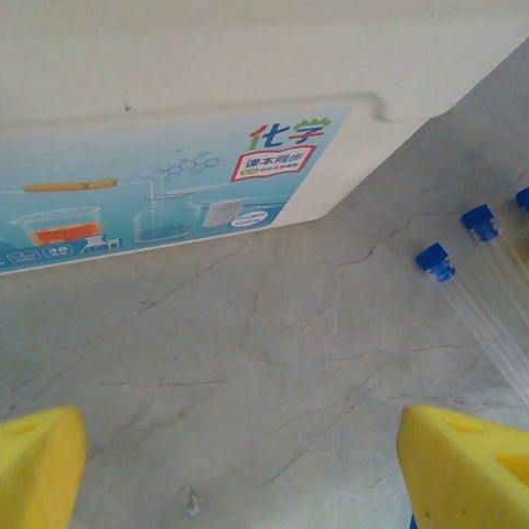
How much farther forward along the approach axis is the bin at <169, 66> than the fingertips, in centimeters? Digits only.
4
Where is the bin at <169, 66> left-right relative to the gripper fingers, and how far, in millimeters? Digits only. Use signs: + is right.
-16
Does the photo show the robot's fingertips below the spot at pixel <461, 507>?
no
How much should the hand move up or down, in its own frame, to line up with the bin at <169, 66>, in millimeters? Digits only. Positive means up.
70
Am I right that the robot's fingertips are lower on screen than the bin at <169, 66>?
yes
